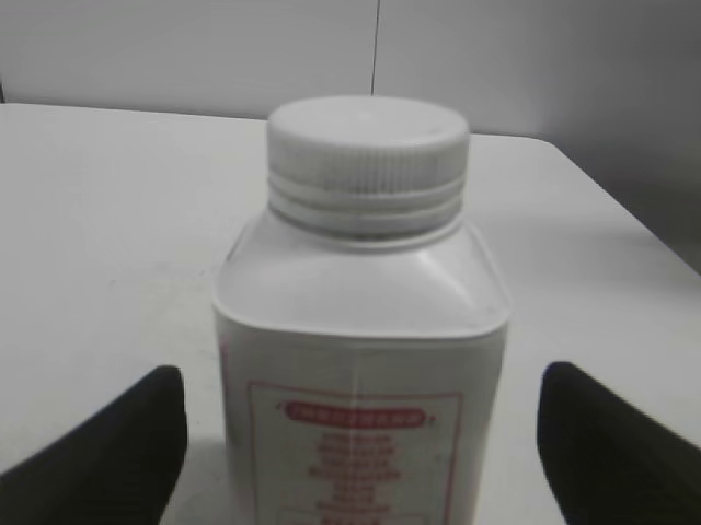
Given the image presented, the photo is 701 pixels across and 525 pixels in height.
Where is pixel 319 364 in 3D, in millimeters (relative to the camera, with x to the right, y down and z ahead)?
(-5, 20, 91)

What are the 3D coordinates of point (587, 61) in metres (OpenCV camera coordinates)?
(0.235, -0.182, 0.539)

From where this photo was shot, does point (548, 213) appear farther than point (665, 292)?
Yes

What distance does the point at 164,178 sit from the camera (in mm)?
403

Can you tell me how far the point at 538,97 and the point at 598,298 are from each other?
328mm

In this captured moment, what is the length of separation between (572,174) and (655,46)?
17.5 centimetres

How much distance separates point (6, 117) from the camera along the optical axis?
1.671 feet

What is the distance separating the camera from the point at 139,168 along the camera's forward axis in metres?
0.416

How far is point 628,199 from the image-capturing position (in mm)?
598

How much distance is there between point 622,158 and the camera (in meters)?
0.579

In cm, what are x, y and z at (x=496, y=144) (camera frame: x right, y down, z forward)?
(14.8, -10.1, 54.6)

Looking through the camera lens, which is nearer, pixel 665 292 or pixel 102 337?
pixel 102 337

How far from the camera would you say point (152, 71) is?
1.815 ft

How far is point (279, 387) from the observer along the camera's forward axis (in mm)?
94

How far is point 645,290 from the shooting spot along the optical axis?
300mm

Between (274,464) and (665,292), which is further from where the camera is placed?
(665,292)

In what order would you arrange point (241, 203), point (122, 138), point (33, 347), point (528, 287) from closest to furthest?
point (33, 347)
point (528, 287)
point (241, 203)
point (122, 138)

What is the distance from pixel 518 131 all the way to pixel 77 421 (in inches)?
19.96

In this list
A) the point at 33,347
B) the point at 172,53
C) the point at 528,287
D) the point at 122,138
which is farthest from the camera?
the point at 172,53

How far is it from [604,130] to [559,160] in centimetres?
9.6

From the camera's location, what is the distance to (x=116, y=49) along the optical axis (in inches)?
21.38

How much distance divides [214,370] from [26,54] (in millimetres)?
489

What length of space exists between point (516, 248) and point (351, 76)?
0.297 meters
